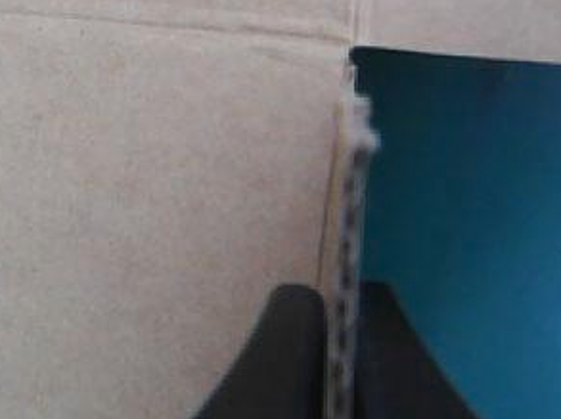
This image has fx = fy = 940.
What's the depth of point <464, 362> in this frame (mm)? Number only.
205
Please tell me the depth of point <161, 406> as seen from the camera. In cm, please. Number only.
20.8
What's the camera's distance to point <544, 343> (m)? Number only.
0.199
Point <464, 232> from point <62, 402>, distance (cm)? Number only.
9.4
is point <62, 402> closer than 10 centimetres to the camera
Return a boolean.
false
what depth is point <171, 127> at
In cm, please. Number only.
19.9
